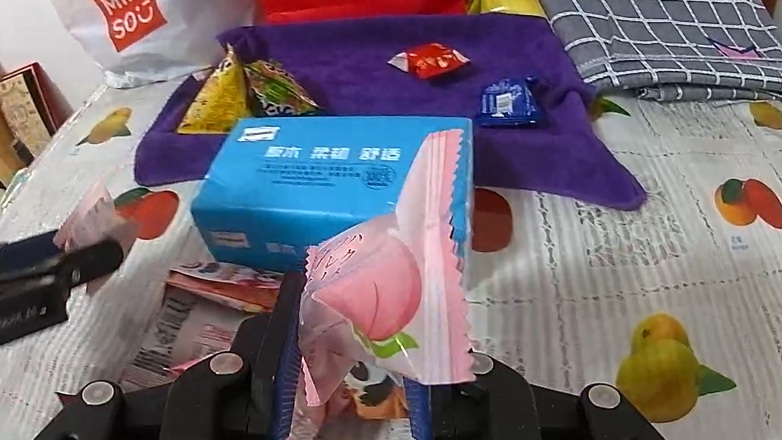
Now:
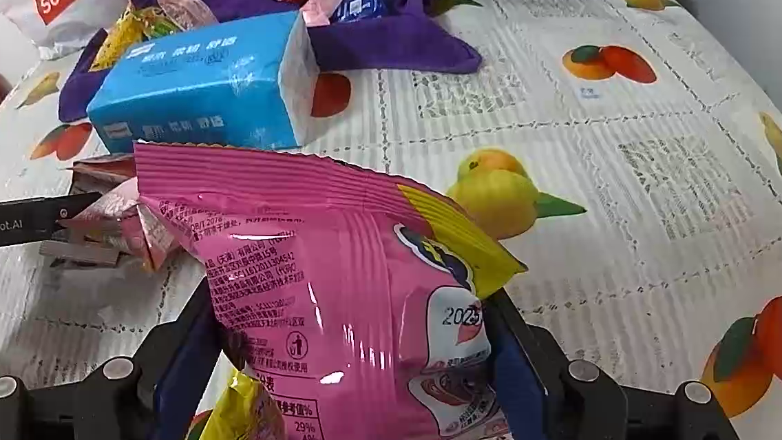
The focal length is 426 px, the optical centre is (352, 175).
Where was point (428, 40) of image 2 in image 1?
[597, 168]
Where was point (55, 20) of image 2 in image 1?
[129, 48]
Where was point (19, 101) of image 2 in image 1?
[81, 135]
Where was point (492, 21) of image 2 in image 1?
[643, 138]
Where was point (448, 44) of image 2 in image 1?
[618, 177]
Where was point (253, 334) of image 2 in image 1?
moved
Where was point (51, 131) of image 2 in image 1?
[125, 192]
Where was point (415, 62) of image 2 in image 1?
[579, 190]
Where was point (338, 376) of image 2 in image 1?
out of view
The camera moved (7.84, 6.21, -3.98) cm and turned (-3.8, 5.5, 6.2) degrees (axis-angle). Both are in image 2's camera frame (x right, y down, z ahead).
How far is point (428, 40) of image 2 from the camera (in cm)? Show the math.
Match in image 1: (597, 168)
Lens distortion: too large to triangulate
Depth ~ 29.4 cm
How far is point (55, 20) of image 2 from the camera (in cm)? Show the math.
Match in image 1: (129, 48)
Lens distortion: too large to triangulate
Depth ~ 45.2 cm
